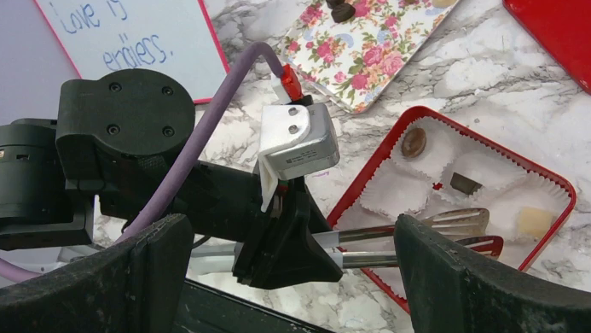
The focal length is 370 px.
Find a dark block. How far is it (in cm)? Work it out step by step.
Position in the image: (463, 184)
Endpoints: (451, 178), (476, 191)
Apparent size = √((476 − 451)² + (191 − 178)²) = 28 px
Physical size ≈ 2.8 cm
Depth = focal length × physical size / apparent size = 370 × 2.8 / 28 = 37.0 cm
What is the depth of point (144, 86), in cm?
20.6
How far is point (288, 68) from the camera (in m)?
0.238
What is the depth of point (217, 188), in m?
0.268
